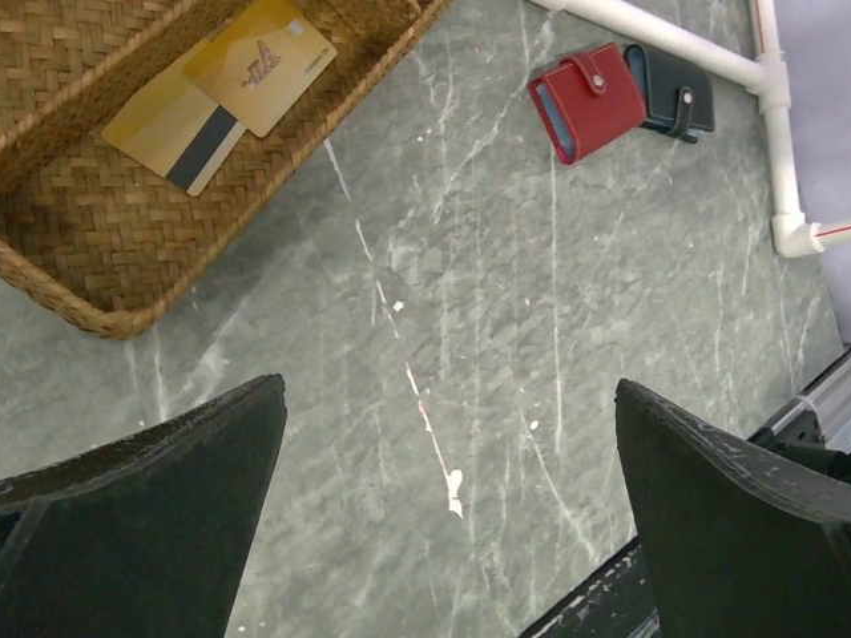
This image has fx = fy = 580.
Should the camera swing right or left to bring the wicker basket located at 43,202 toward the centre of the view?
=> Left.
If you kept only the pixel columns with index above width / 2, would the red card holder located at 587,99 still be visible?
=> Yes.
